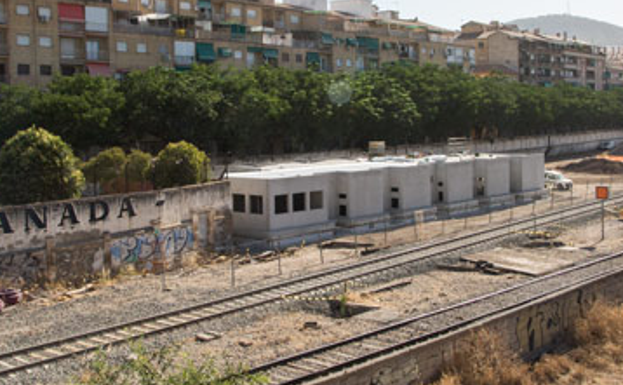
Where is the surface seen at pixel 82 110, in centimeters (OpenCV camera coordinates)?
(-1268, -454, 4351)

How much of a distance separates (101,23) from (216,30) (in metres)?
12.7

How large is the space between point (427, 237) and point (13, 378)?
819 inches

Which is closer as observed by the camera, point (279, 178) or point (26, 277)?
point (26, 277)

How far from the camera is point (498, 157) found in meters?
44.6

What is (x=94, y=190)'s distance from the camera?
3706 centimetres

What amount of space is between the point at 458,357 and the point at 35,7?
1855 inches

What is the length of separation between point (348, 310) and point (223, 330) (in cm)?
343

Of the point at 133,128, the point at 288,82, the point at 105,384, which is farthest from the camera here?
the point at 288,82

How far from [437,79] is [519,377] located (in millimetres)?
57181

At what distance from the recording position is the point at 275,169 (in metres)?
35.6

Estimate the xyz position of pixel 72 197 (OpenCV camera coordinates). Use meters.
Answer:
(-8.12, 0.17, 26.79)

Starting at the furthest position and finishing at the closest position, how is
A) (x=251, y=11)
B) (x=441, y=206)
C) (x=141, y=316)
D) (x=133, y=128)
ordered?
(x=251, y=11) → (x=133, y=128) → (x=441, y=206) → (x=141, y=316)

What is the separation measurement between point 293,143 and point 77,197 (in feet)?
104

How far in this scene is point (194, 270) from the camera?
26.7 meters

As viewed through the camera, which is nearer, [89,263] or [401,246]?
[89,263]

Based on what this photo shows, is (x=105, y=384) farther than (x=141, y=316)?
No

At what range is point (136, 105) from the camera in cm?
4614

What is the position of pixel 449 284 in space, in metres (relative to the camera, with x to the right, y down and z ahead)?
(4.11, 2.73, 23.80)

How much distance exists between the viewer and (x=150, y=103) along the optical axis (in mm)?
46516

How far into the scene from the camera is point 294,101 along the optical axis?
54.5 meters

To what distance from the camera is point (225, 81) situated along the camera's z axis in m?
50.8

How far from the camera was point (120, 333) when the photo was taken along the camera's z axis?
59.5 feet
